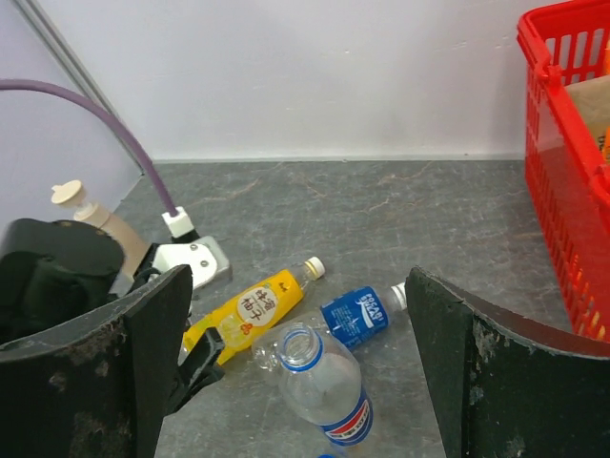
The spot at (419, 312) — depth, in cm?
13 centimetres.

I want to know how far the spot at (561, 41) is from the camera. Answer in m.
0.44 metres.

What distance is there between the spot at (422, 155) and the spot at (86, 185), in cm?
75 centimetres.

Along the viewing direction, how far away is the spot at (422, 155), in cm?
69 centimetres.

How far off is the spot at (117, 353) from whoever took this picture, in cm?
9 centimetres.

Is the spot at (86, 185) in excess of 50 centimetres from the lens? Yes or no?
Yes.

